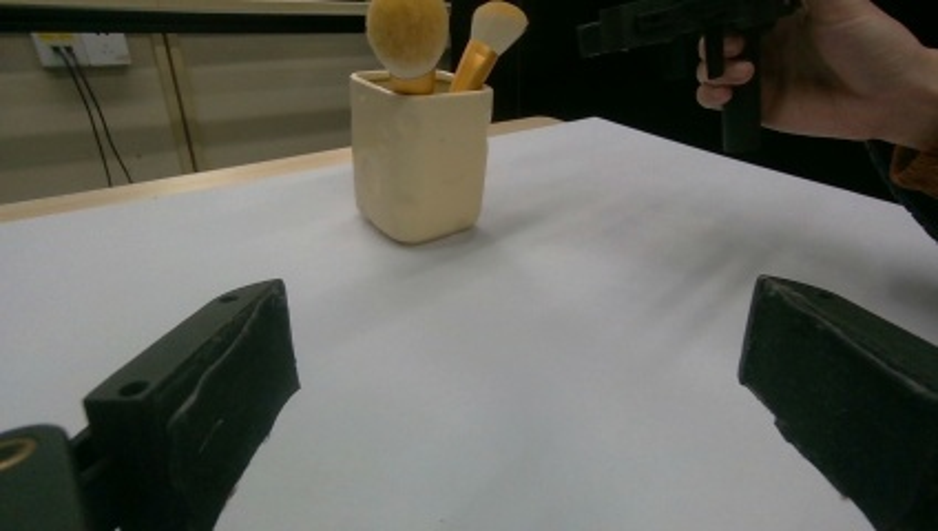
Does a 2 inches opening suffice to grasp the cream square cup across its width?

No

For this image, determine the depth of the cream square cup. (Unit: inches)

12.1 inches

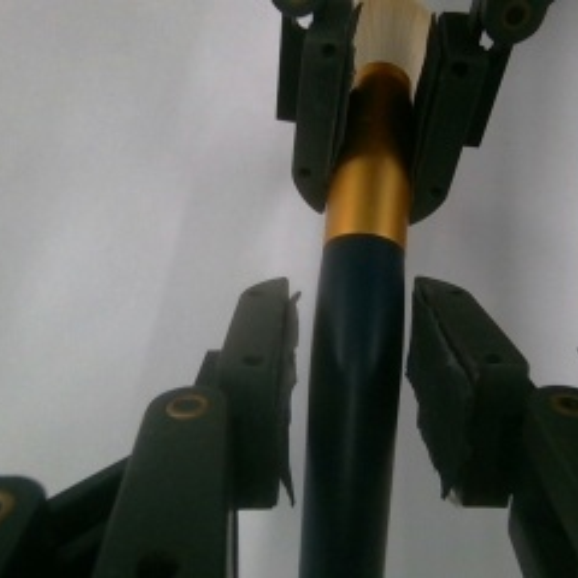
For this image, determine the depth of the gold ferrule. (Unit: inches)

3.7 inches

